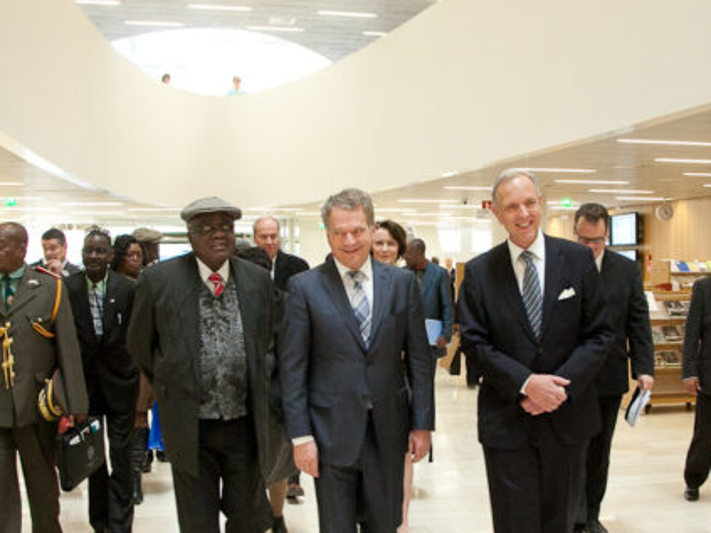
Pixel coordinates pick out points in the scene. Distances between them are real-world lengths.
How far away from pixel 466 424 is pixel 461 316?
5970mm

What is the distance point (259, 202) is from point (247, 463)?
1735cm

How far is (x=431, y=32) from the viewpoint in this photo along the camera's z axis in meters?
13.7

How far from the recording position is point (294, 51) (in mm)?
24962

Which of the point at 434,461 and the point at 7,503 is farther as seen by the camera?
the point at 434,461

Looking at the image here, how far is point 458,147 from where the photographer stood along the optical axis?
12879 millimetres

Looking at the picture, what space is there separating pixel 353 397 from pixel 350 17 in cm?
1954

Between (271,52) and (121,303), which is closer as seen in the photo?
(121,303)

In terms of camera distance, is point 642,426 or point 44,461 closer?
point 44,461

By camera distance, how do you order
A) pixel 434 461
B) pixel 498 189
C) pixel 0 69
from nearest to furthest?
pixel 498 189
pixel 434 461
pixel 0 69

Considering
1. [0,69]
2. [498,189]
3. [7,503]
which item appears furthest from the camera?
[0,69]

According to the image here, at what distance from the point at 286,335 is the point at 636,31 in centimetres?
639

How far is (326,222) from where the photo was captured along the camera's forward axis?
3.34m

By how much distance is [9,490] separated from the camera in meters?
4.59

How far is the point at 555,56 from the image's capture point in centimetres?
995

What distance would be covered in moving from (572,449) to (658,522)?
2478 mm

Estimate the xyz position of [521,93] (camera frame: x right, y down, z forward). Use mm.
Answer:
(2143, -2227, 10841)

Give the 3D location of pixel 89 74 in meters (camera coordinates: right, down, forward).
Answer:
(-3.95, -2.88, 13.40)

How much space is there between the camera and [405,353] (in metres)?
3.42

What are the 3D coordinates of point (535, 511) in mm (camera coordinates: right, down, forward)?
(681, 929, 3163)

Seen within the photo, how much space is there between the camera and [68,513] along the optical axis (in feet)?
19.5

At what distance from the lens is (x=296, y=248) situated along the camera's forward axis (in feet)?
82.9

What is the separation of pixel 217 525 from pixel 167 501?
2.68m
